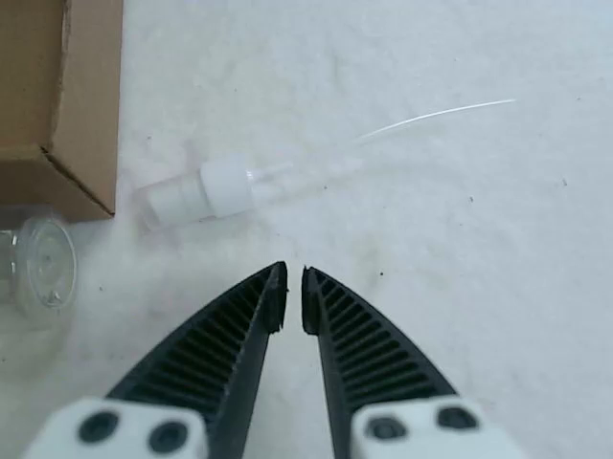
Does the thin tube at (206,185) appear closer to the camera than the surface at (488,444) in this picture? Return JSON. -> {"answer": false}
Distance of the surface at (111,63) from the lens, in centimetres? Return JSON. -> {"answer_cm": 20.2}
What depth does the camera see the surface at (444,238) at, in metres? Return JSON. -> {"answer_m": 0.190}
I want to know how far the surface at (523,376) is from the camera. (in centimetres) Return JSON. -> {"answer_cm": 17.2}
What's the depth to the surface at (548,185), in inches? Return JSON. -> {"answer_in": 8.0}
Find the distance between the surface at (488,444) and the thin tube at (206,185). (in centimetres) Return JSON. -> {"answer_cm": 13.5}
